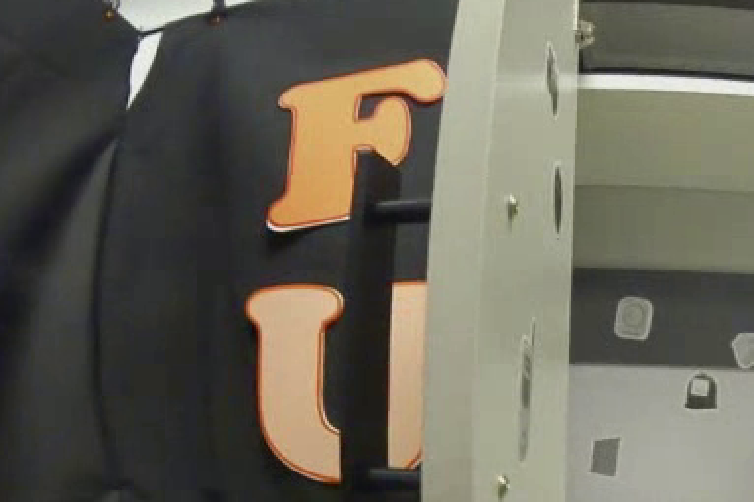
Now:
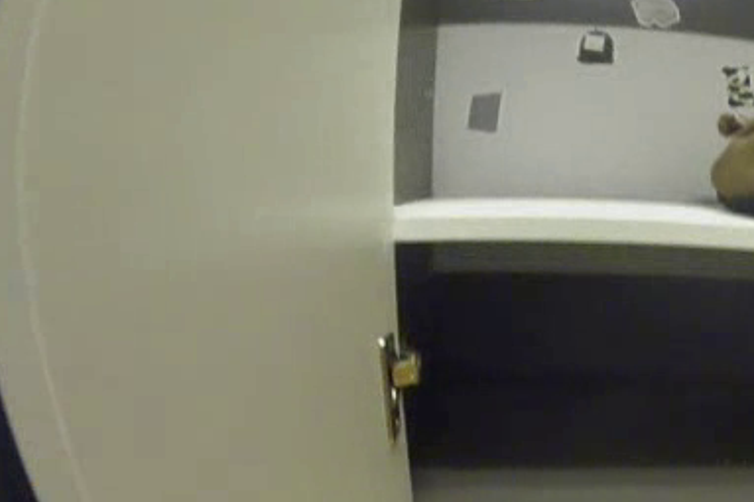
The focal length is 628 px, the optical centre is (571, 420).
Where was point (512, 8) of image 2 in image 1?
[628, 350]
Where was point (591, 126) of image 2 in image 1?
[696, 471]
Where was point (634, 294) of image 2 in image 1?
out of view
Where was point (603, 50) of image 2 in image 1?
[707, 394]
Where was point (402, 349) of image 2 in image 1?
out of view
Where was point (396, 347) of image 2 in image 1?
out of view
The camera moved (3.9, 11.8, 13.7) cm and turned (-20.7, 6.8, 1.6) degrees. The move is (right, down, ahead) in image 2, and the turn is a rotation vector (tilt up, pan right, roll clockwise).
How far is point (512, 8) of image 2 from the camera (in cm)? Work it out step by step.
Same point in image 1: (628, 350)
Lens distortion: too large to triangulate
Estimated depth ≈ 48.3 cm
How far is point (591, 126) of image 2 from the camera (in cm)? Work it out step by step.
Same point in image 1: (696, 471)
Lens distortion: too large to triangulate
Estimated depth ≈ 54.9 cm
